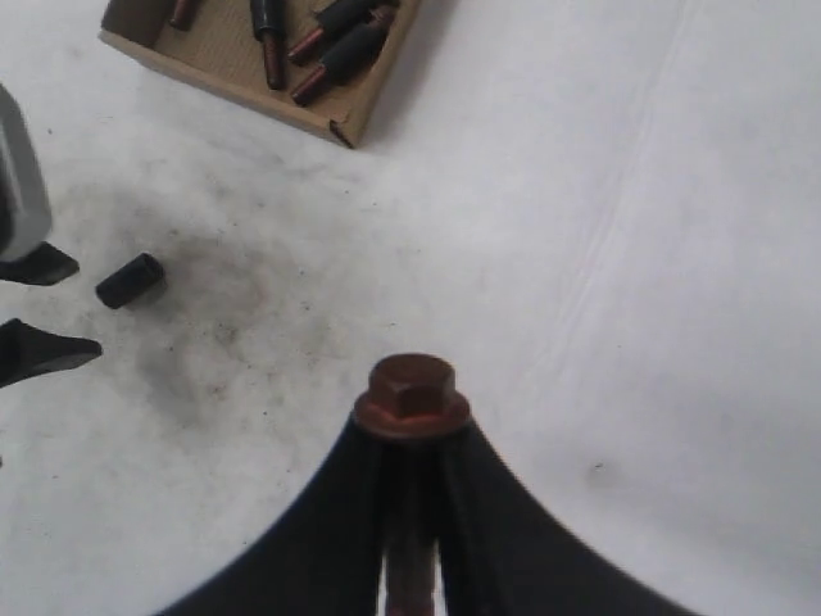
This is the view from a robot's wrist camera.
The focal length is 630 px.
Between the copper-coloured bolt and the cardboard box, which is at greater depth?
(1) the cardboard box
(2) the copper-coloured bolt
1
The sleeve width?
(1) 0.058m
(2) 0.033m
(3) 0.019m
3
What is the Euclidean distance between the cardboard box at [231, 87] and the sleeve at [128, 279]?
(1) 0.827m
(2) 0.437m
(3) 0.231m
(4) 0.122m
4
